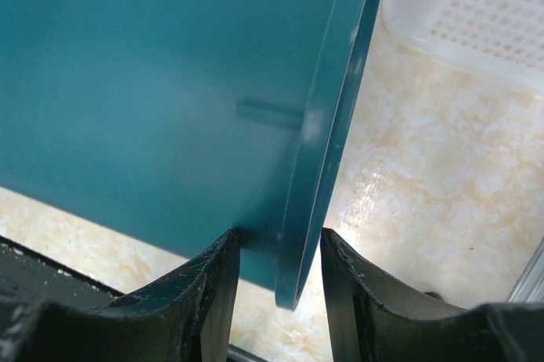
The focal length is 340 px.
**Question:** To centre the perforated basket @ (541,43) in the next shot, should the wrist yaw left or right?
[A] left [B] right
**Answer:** B

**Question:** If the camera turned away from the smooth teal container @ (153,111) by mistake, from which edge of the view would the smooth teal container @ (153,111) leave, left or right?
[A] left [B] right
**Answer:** A

